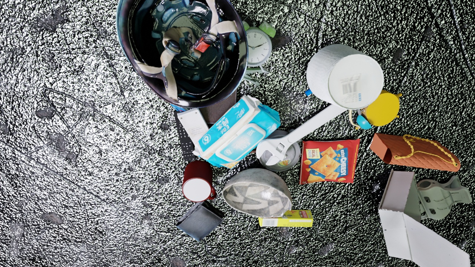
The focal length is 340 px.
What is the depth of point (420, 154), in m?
0.805
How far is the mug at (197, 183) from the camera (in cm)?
86.3
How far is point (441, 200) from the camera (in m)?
0.901
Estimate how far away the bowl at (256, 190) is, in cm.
86.8
